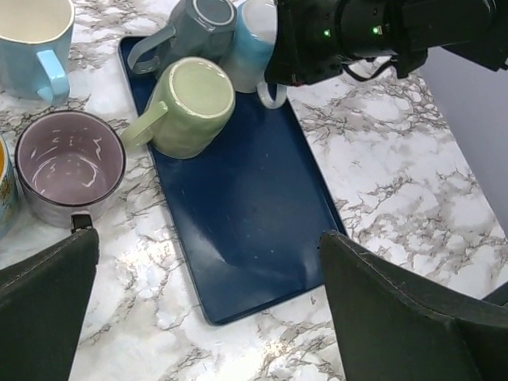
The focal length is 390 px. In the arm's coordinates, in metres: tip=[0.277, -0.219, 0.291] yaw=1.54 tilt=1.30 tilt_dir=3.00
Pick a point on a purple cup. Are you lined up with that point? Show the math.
Purple cup: pixel (69, 153)
Spot straight below the gripper: (110, 312)
Error right in the image ≈ -0.061 m
Error up in the image ≈ 0.143 m
Image right, in the arm's axes = (cos(yaw), sin(yaw)) = (cos(1.54), sin(1.54)) = (0.031, 1.000)
Image up, in the arm's axes = (-sin(yaw), cos(yaw)) = (-1.000, 0.031)
Move = error right × image right + error up × image up = -0.061 × (0.031, 1.000) + 0.143 × (-1.000, 0.031) = (-0.145, -0.057) m
Goal = tip + move = (0.277, -0.219) + (-0.145, -0.057) = (0.132, -0.276) m
Distance to move = √((-0.145)² + (-0.057)²) = 0.156 m
Lined up (within 0.02 m)? 0.156 ≥ 0.02, so no
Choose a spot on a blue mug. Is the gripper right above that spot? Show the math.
Blue mug: pixel (20, 11)
Spot straight below the gripper: (110, 312)
Error right in the image ≈ -0.123 m
Error up in the image ≈ 0.249 m
Image right, in the arm's axes = (cos(yaw), sin(yaw)) = (cos(1.54), sin(1.54)) = (0.031, 1.000)
Image up, in the arm's axes = (-sin(yaw), cos(yaw)) = (-1.000, 0.031)
Move = error right × image right + error up × image up = -0.123 × (0.031, 1.000) + 0.249 × (-1.000, 0.031) = (-0.253, -0.115) m
Goal = tip + move = (0.277, -0.219) + (-0.253, -0.115) = (0.024, -0.334) m
Distance to move = √((-0.253)² + (-0.115)²) = 0.278 m
Lined up (within 0.02 m)? 0.278 ≥ 0.02, so no
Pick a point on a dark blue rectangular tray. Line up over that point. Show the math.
Dark blue rectangular tray: pixel (252, 206)
Spot straight below the gripper: (110, 312)
Error right in the image ≈ 0.154 m
Error up in the image ≈ 0.132 m
Image right, in the arm's axes = (cos(yaw), sin(yaw)) = (cos(1.54), sin(1.54)) = (0.031, 1.000)
Image up, in the arm's axes = (-sin(yaw), cos(yaw)) = (-1.000, 0.031)
Move = error right × image right + error up × image up = 0.154 × (0.031, 1.000) + 0.132 × (-1.000, 0.031) = (-0.127, 0.158) m
Goal = tip + move = (0.277, -0.219) + (-0.127, 0.158) = (0.150, -0.061) m
Distance to move = √((-0.127)² + 0.158²) = 0.203 m
Lined up before the move (within 0.02 m)? 0.203 ≥ 0.02, so no
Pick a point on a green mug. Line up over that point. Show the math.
Green mug: pixel (192, 103)
Spot straight below the gripper: (110, 312)
Error right in the image ≈ 0.045 m
Error up in the image ≈ 0.193 m
Image right, in the arm's axes = (cos(yaw), sin(yaw)) = (cos(1.54), sin(1.54)) = (0.031, 1.000)
Image up, in the arm's axes = (-sin(yaw), cos(yaw)) = (-1.000, 0.031)
Move = error right × image right + error up × image up = 0.045 × (0.031, 1.000) + 0.193 × (-1.000, 0.031) = (-0.192, 0.051) m
Goal = tip + move = (0.277, -0.219) + (-0.192, 0.051) = (0.085, -0.168) m
Distance to move = √((-0.192)² + 0.051²) = 0.199 m
Lined up before the move (within 0.02 m)? 0.199 ≥ 0.02, so no
